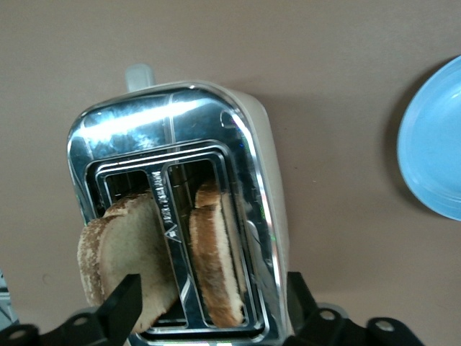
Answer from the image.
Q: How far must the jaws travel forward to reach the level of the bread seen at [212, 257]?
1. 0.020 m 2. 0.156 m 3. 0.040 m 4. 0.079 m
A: 1
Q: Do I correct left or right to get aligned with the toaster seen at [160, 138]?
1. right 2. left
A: 2
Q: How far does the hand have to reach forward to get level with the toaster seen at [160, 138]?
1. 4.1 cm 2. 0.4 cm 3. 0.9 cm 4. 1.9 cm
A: 1
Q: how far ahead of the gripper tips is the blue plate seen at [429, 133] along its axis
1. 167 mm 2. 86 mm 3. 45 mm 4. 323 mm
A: 1
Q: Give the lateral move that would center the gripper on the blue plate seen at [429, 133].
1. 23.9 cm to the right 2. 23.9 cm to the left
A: 1
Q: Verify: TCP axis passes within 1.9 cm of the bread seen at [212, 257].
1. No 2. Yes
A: 2
